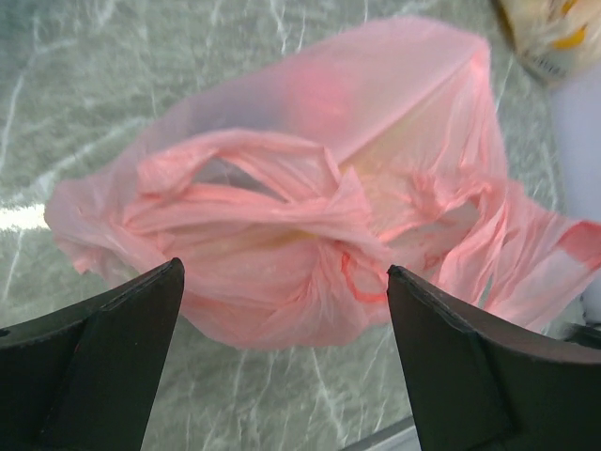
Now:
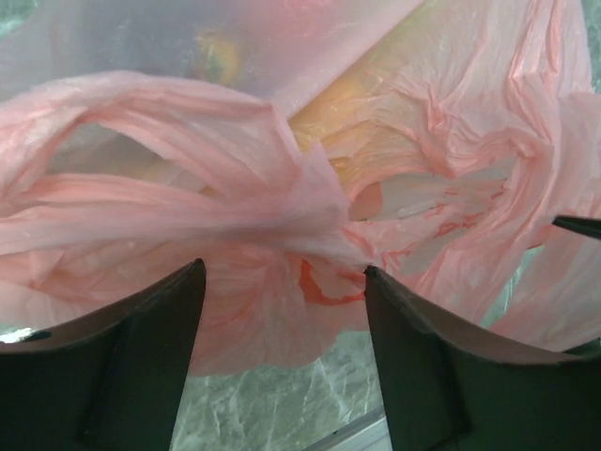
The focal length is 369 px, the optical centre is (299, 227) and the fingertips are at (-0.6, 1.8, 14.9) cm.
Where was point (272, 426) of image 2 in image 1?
[283, 439]
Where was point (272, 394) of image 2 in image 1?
[285, 410]
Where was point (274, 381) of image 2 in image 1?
[287, 399]
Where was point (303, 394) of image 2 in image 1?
[309, 413]
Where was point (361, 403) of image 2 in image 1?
[355, 429]
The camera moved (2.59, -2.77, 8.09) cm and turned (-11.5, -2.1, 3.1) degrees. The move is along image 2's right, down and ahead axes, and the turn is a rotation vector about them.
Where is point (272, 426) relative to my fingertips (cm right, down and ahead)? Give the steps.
In image 1: (283, 439)
Lens distortion: small
With the camera's turn undone = (283, 439) rotated by (11.5, 2.1, -3.1) degrees = (306, 350)
Parallax in y = 350 - 426 = -76 px
Pixels from centre = 350 - 227 = 123 px
Depth = (focal length * move down - pixels from centre * move ahead) / parallax = (369 * (-2.77) - 123 * 8.09) / (-76) = (-1022.13 - 995.07) / (-76) = -2017.2 / (-76) = 26.5 cm
Right of the camera = (x - centre x) * depth / focal length = (272 - 299) * 26.5 / 369 = -1.9 cm
Down from the camera = (y - centre y) * depth / focal length = (426 - 227) * 26.5 / 369 = 14.3 cm
From the fingertips = (right, down, depth) - fingertips = (-1.9, 14.3, 26.5) - (-0.6, 1.8, 14.9) = (-1.3, 12.5, 11.6) cm
Is that point where the fingertips would close? no
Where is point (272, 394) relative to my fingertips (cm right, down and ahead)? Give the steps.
In image 1: (285, 410)
Lens distortion: small
With the camera's turn undone = (285, 410) rotated by (11.5, 2.1, -3.1) degrees = (306, 325)
Parallax in y = 325 - 394 = -69 px
Pixels from centre = 325 - 227 = 98 px
Depth = (focal length * move down - pixels from centre * move ahead) / parallax = (369 * (-2.77) - 98 * 8.09) / (-69) = (-1022.13 - 792.82) / (-69) = -1814.95 / (-69) = 26.3 cm
Right of the camera = (x - centre x) * depth / focal length = (272 - 299) * 26.3 / 369 = -1.9 cm
Down from the camera = (y - centre y) * depth / focal length = (394 - 227) * 26.3 / 369 = 11.9 cm
From the fingertips = (right, down, depth) - fingertips = (-1.9, 11.9, 26.3) - (-0.6, 1.8, 14.9) = (-1.3, 10.1, 11.4) cm
Is that point where the fingertips would close? no
